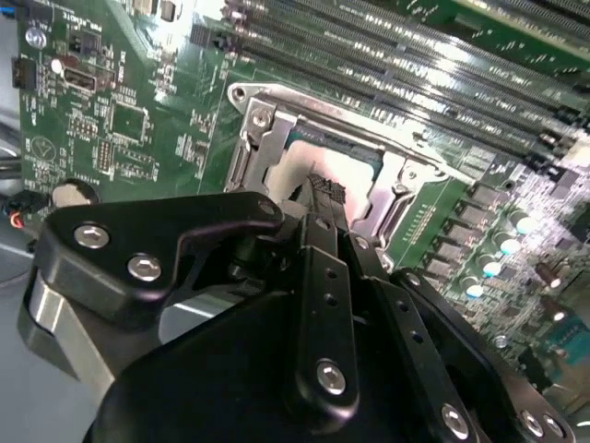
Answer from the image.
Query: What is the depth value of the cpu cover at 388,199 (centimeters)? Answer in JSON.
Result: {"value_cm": 16.5}
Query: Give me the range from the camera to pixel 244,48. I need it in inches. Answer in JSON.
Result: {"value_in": 5.7}
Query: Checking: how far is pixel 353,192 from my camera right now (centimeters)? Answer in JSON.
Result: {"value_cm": 16.4}
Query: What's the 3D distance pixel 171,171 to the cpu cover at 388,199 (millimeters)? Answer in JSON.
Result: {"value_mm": 102}
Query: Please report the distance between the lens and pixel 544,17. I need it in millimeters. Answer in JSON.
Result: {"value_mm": 126}
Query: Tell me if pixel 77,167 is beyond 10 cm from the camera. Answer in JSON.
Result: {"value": true}
